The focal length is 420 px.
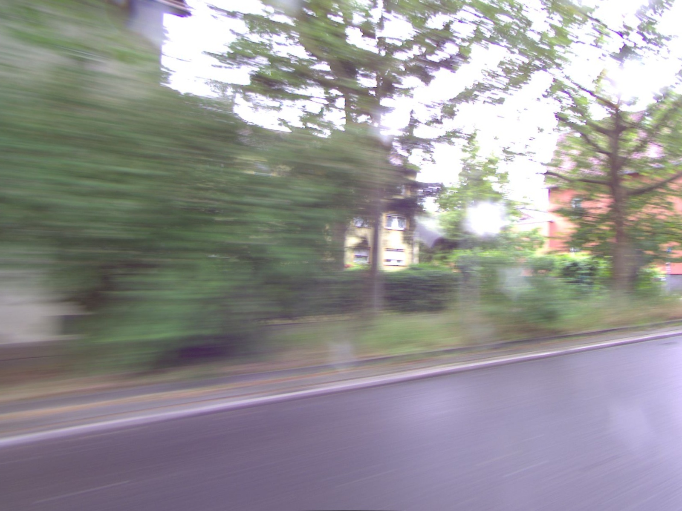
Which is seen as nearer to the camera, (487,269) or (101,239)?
(101,239)

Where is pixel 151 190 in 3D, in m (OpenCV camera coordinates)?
(-1.96, -0.65, 4.40)

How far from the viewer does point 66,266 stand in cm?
381

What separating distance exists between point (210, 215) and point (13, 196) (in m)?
1.58

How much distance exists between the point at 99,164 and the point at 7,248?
1.05 meters

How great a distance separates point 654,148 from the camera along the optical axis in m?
12.3

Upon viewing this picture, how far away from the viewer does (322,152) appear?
16.7 feet

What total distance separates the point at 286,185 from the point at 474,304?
13.9 feet

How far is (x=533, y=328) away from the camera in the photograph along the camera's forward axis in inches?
295

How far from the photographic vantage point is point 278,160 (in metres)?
5.48

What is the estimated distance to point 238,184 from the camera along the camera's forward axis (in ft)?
15.2

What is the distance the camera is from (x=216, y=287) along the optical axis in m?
4.62

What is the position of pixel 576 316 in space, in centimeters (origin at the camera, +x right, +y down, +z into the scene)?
(487, 121, 852)

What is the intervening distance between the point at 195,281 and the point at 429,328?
4.59m

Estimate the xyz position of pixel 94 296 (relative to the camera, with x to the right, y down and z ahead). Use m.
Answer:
(-2.90, 0.47, 5.01)

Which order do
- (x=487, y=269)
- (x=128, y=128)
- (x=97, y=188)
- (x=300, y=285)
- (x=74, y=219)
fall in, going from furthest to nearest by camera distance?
(x=487, y=269), (x=300, y=285), (x=128, y=128), (x=97, y=188), (x=74, y=219)

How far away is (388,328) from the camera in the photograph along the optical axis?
265 inches

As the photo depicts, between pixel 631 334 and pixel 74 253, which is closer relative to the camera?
pixel 74 253

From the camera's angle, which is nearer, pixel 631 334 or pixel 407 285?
pixel 631 334

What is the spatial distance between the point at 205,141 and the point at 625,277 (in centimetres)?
1146

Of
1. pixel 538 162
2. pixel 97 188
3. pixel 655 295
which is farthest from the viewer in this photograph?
pixel 538 162

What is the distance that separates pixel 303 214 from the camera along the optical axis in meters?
5.22

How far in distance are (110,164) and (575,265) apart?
67.7ft
